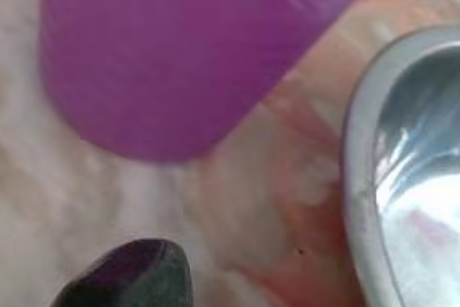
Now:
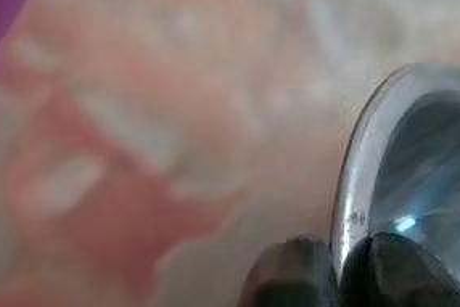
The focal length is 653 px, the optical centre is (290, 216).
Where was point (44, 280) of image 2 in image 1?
[310, 262]
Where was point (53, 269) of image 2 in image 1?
[315, 252]
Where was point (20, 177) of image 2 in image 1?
[280, 175]
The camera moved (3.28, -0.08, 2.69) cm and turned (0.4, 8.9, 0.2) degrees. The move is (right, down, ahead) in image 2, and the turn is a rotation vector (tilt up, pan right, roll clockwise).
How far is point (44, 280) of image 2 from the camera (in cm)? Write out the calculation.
In image 1: (310, 262)
Lens distortion: small
Corrected for the turn = (310, 262) rotated by (-0.4, -8.9, -0.2) degrees = (208, 267)
Shift in x = 208 − 44 = 164 px
Pixels from centre = 208 − 290 = -82 px
Depth = (focal length × move right − pixels from centre × move ahead) ÷ shift = (653 × 3.28 − (-82) × 2.69) ÷ 164 = (2141.84 − (-220.58)) ÷ 164 = 2362.42 ÷ 164 = 14.4 cm
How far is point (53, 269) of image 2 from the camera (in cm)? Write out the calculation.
In image 1: (315, 252)
Lens distortion: small
Corrected for the turn = (315, 252) rotated by (-0.4, -8.9, -0.2) degrees = (213, 257)
Shift in x = 213 − 53 = 160 px
Pixels from centre = 213 − 290 = -77 px
Depth = (focal length × move right − pixels from centre × move ahead) ÷ shift = (653 × 3.28 − (-77) × 2.69) ÷ 160 = (2141.84 − (-207.13)) ÷ 160 = 2348.97 ÷ 160 = 14.7 cm
